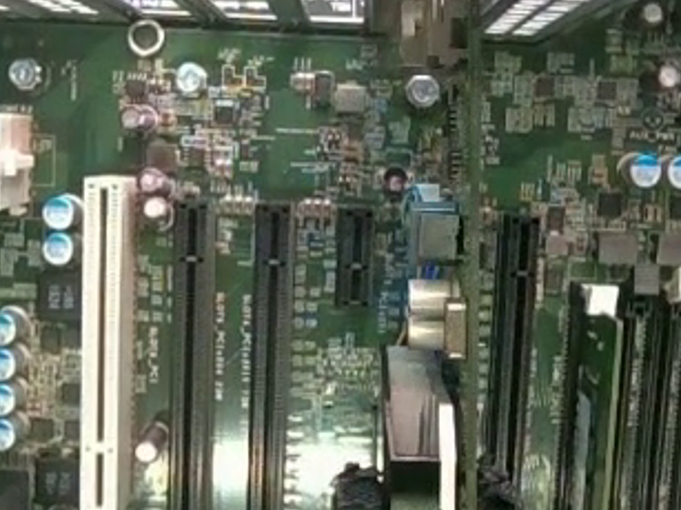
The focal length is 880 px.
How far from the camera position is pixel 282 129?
0.22 metres

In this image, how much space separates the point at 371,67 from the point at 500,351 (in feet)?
0.26

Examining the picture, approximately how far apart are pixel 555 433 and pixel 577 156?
7.2cm

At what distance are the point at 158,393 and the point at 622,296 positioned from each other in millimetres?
120

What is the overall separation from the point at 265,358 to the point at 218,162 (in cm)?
5.2

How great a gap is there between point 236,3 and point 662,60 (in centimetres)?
10.6

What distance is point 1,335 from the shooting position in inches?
8.75

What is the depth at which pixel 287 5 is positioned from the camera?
0.603ft

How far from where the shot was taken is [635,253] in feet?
0.72

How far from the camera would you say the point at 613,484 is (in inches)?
8.98

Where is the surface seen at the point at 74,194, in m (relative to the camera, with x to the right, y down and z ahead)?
(-0.067, -0.016, 0.223)

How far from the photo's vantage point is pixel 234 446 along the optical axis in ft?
0.76

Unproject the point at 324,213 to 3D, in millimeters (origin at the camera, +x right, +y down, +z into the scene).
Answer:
(-4, -11, 223)

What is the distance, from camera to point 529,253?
0.720 ft

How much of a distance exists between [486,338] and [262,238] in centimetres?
6.3

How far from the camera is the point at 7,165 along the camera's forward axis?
0.670ft

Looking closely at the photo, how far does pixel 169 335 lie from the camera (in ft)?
0.75

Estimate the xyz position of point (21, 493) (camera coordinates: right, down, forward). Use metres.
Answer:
(-0.081, 0.061, 0.226)
